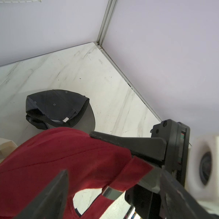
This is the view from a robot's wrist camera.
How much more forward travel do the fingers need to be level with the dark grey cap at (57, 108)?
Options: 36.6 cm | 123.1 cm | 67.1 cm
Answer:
36.6 cm
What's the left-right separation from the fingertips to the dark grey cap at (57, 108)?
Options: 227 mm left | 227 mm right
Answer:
227 mm left
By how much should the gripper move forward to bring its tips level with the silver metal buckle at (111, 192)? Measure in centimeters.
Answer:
1.1 cm
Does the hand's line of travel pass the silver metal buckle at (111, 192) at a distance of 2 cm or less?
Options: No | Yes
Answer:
No
